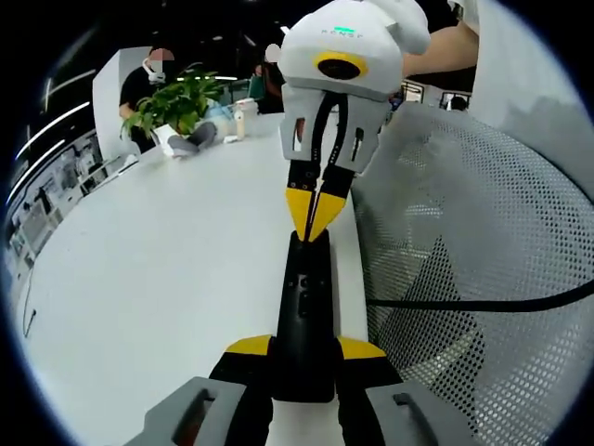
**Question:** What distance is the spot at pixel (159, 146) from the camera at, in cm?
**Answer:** Depth: 83.7 centimeters.

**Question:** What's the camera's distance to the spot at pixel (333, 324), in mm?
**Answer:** Depth: 133 millimeters.

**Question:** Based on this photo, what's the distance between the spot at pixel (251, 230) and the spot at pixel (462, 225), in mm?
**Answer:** About 221 millimeters.

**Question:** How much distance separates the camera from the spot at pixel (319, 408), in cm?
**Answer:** Maybe 8.9 centimeters.

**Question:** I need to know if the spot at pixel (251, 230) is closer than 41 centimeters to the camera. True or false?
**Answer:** true

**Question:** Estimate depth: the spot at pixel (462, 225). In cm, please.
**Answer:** 14.0 centimeters from the camera.

